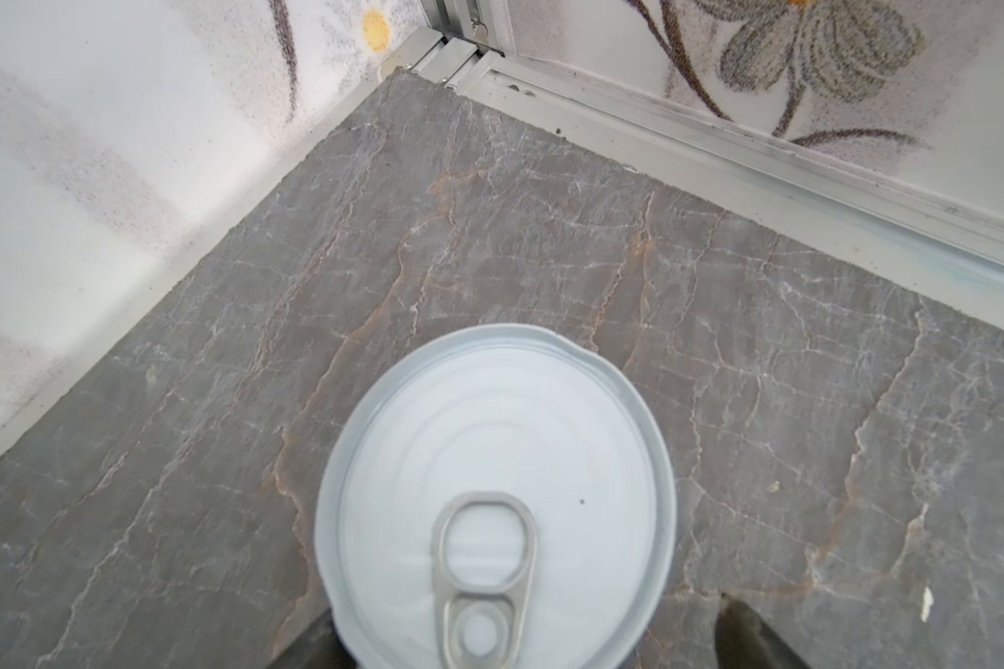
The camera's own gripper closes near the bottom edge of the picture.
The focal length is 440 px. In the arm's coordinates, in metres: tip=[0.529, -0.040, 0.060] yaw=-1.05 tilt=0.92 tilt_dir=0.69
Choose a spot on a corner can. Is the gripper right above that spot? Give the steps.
Corner can: pixel (496, 518)
Where the gripper would land: (530, 630)
Offset right in the image ≈ -0.004 m
Offset up in the image ≈ 0.019 m
Image right, in the arm's axes = (cos(yaw), sin(yaw)) = (cos(-1.05), sin(-1.05)) = (0.498, -0.867)
Image up, in the arm's axes = (-sin(yaw), cos(yaw)) = (0.867, 0.498)
Move = offset right * image right + offset up * image up = -0.004 * (0.498, -0.867) + 0.019 * (0.867, 0.498) = (0.014, 0.013) m
New position = tip + move = (0.529, -0.040) + (0.014, 0.013) = (0.543, -0.027) m
Length of the move = sqrt(0.014^2 + 0.013^2) = 0.019 m
Lined up (within 0.02 m)? 0.019 < 0.02, so yes
